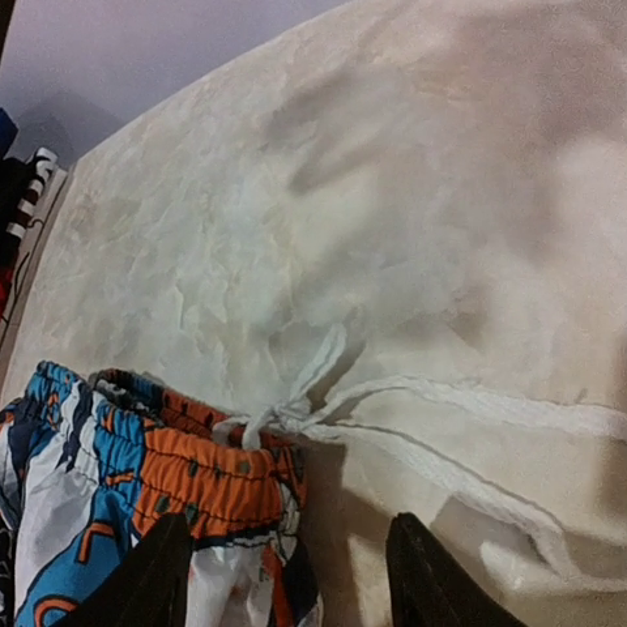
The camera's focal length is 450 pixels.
Prompt: Report the distance the patterned garment at [76, 470] lies ahead of the fingertips along the gripper's heading.
A) 3.0 centimetres B) 6.0 centimetres
Response: A) 3.0 centimetres

Prompt: how much do we shift the wrist sideways to center the fingers on the patterned garment at [76, 470]
A) right 6.9 centimetres B) left 6.9 centimetres
Response: B) left 6.9 centimetres

Prompt: how far to the white drawstring at [291, 417] from the fingertips
A) 5.6 centimetres B) 2.7 centimetres
Response: A) 5.6 centimetres

